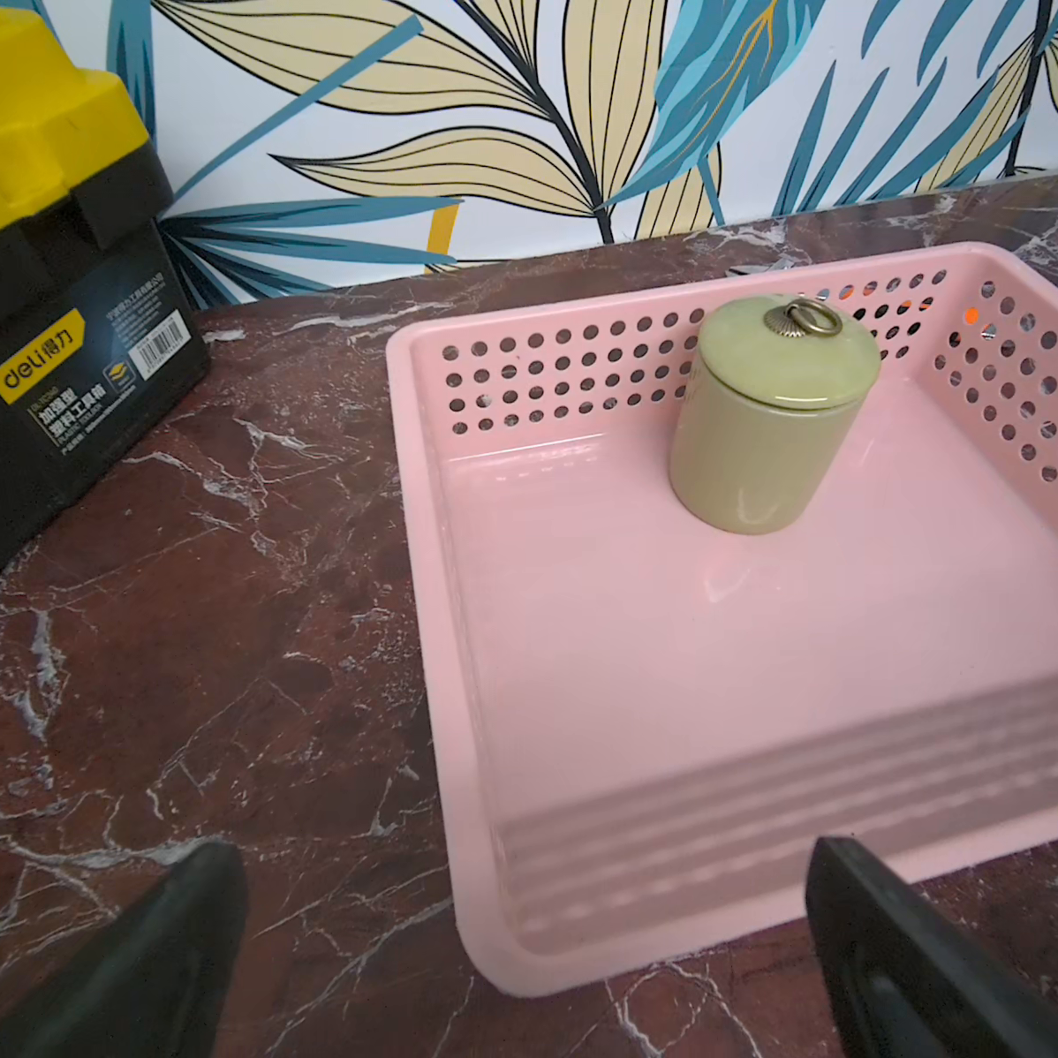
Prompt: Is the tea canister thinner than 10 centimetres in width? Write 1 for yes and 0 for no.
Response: 1

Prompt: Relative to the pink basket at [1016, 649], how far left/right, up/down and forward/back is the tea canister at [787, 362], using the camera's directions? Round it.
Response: Left: 12 centimetres, up: 12 centimetres, back: 2 centimetres.

